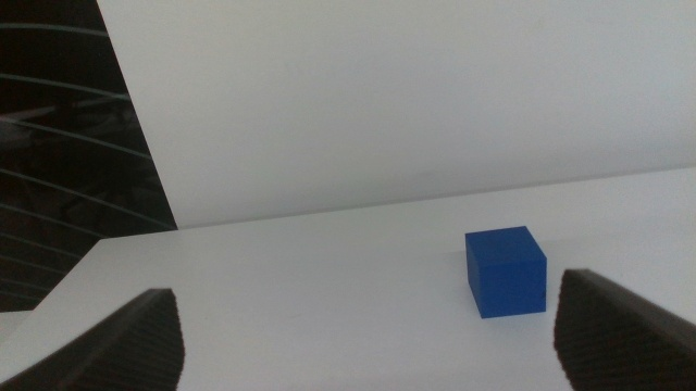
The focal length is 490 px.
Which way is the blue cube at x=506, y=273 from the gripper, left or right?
Right
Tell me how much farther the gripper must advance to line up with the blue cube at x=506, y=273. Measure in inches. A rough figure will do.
9in
